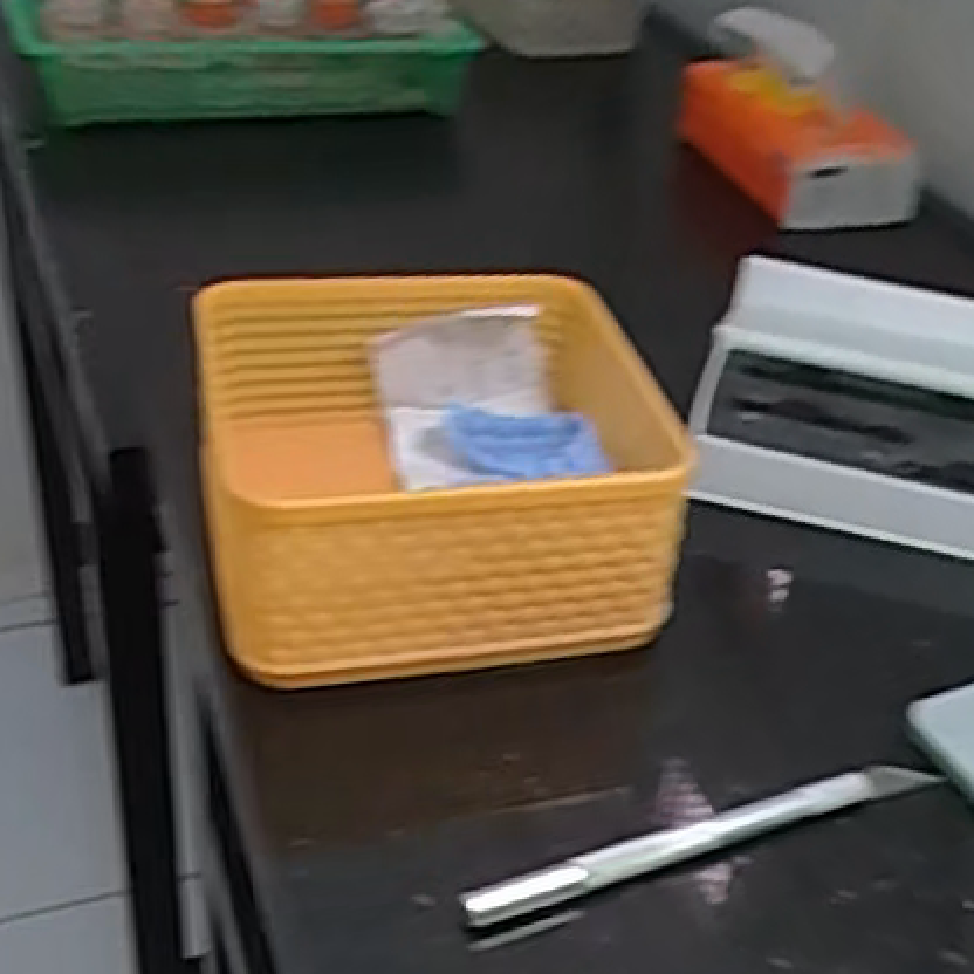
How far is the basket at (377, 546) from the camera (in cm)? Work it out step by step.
Endpoints: (196, 456), (695, 456)
True span ≈ 15.8 cm
Span in pixels = 695 − 196 = 499 px
Focal length ≈ 1370 px
Depth = focal length × true span / span in pixels = 1370 × 15.8 / 499 = 43.4 cm
